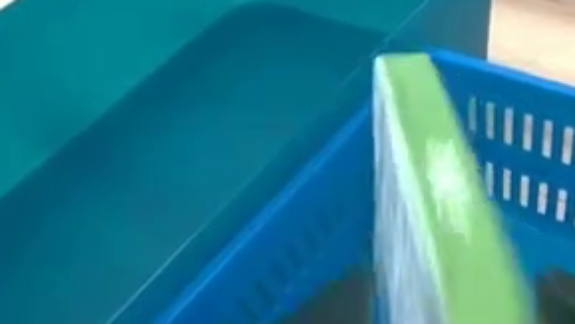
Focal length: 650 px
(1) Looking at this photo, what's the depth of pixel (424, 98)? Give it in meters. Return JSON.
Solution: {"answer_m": 0.13}
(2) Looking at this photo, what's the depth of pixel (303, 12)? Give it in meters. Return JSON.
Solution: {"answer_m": 0.36}
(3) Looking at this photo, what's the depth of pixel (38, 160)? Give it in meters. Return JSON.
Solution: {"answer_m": 0.33}
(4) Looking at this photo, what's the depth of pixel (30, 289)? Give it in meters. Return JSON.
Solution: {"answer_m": 0.28}
